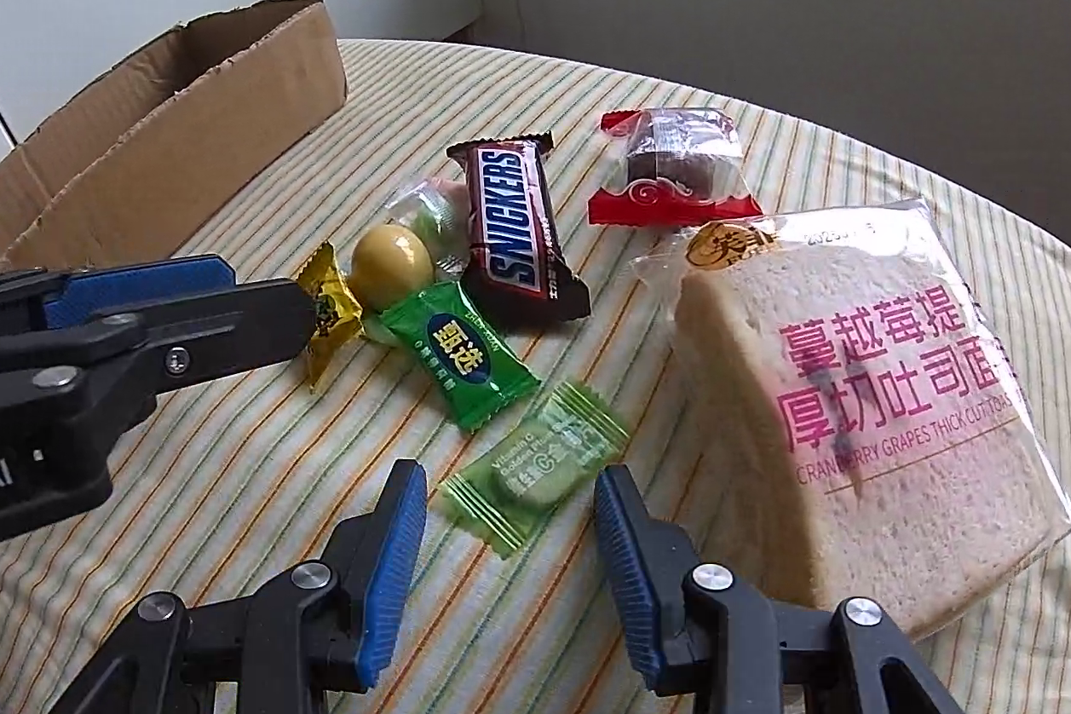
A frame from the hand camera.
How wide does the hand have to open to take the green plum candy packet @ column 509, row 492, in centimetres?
2.1cm.
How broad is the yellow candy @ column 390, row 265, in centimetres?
2.7cm.
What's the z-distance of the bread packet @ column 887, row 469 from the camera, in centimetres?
8.3cm.
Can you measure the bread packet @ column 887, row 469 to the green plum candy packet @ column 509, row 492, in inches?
3.4in.
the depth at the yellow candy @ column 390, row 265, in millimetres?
158mm.
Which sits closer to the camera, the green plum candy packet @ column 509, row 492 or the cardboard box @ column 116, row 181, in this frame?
The green plum candy packet.
